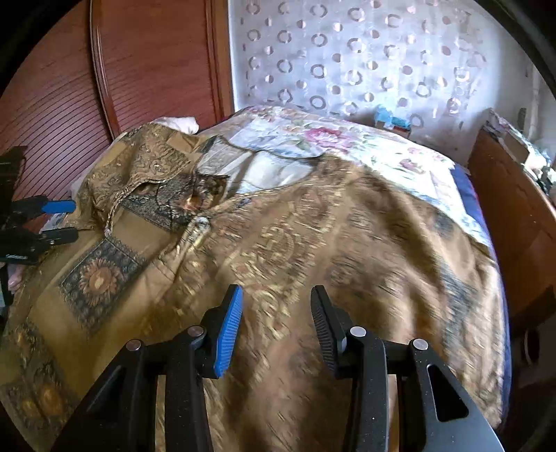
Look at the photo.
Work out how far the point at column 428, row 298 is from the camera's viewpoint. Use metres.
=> Around 0.146 metres.
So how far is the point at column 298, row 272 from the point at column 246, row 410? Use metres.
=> My estimate is 0.117 metres.
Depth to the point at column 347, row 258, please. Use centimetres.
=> Roughly 18.5 centimetres.
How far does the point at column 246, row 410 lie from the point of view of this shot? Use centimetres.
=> Maybe 10.7 centimetres.
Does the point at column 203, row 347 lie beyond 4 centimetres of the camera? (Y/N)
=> Y
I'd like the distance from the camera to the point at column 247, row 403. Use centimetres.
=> Approximately 11.1 centimetres.
